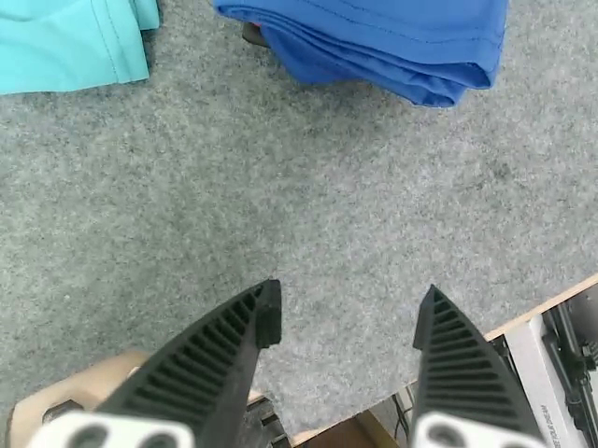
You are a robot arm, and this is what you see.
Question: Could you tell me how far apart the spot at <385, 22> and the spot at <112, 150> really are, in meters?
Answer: 0.157

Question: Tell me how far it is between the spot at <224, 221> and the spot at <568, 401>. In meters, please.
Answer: 1.091

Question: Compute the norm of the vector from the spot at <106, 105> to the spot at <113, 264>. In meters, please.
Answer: 0.087

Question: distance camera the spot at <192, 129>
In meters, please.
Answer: 0.240

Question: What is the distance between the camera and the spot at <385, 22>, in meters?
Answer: 0.206

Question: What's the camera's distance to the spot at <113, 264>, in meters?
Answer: 0.234

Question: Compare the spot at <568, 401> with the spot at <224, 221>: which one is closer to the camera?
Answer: spot at <224, 221>

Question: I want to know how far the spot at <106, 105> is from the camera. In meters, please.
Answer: 0.229

